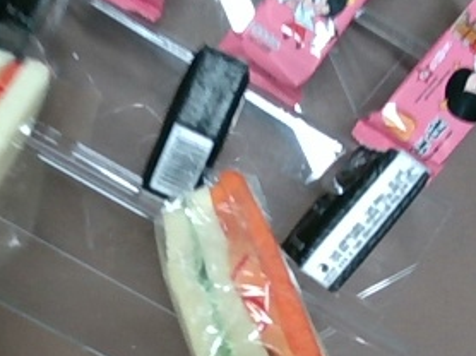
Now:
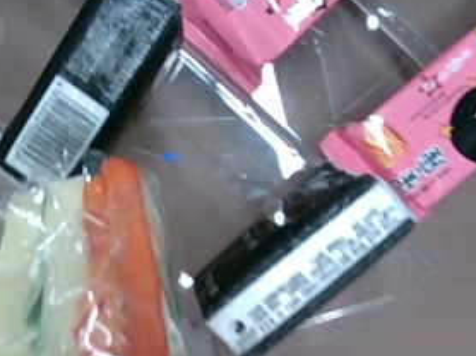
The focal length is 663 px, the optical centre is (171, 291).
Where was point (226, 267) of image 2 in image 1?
[306, 230]
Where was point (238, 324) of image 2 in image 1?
[323, 265]
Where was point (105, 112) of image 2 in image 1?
[211, 142]
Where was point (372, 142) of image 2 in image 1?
[390, 124]
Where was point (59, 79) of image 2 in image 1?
[177, 127]
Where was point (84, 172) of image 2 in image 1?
[206, 182]
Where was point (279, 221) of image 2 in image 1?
[339, 191]
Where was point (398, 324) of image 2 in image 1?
[438, 259]
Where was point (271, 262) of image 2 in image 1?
[337, 219]
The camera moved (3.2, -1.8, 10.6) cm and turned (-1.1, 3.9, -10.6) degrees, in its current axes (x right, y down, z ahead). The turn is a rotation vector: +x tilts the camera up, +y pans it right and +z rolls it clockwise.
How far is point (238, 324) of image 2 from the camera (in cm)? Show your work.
Same point in image 1: (323, 265)
Lens distortion: small
Corrected for the turn = (323, 265) rotated by (1.1, -3.9, 10.6) degrees = (280, 277)
Parallax in y = 277 - 324 = -47 px
Pixels from centre = 277 - 291 = -14 px
Depth = (focal length × move down - pixels from centre × move ahead) / parallax = (663 × (-1.8) - (-14) × 10.6) / (-47) = (-1193.4 - (-148.4)) / (-47) = -1045 / (-47) = 22.2 cm
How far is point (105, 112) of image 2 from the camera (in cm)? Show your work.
Same point in image 1: (211, 142)
Lens distortion: small
Corrected for the turn = (211, 142) rotated by (1.1, -3.9, 10.6) degrees = (194, 135)
Parallax in x = 194 - 105 = 89 px
Pixels from centre = 194 - 171 = 23 px
Depth = (focal length × move right - pixels from centre × move ahead) / parallax = (663 × 3.2 - 23 × 10.6) / 89 = (2121.6 - 243.8) / 89 = 1877.8 / 89 = 21.1 cm
